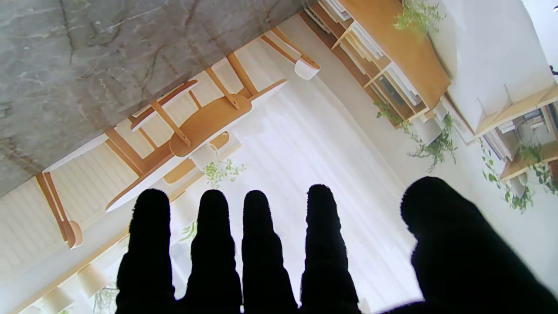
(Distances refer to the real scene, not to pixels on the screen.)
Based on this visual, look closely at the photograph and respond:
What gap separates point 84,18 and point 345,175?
0.44 m

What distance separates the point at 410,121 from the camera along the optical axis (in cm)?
52.5

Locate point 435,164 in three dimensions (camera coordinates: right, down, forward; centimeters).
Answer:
(35.9, 1.3, 52.4)

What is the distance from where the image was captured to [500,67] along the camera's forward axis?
66.9 cm

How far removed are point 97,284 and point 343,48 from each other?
66.6 centimetres

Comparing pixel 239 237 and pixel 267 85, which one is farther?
pixel 267 85

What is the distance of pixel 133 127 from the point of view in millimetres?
448

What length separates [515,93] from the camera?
684mm

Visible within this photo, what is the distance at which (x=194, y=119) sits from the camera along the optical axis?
0.46 meters

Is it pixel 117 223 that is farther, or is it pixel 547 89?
pixel 547 89

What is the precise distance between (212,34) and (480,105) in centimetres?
71.3

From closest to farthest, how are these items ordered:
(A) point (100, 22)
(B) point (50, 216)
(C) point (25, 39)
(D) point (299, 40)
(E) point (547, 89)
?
(C) point (25, 39) → (A) point (100, 22) → (B) point (50, 216) → (D) point (299, 40) → (E) point (547, 89)

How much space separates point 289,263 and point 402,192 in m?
0.27

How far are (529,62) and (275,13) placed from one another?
32.01 inches

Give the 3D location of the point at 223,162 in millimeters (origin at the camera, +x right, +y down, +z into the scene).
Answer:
(-93, 6, 445)

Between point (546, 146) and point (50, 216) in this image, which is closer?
point (50, 216)

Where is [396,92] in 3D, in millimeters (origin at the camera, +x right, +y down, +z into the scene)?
(276, -150, 532)

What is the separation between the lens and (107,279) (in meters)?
0.41

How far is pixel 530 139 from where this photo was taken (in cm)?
70.1

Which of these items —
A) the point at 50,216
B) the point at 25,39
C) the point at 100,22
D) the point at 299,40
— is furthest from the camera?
the point at 299,40

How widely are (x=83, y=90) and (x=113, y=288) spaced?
0.34m

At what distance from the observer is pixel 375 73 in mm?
532

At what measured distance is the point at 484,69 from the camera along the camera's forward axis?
651mm
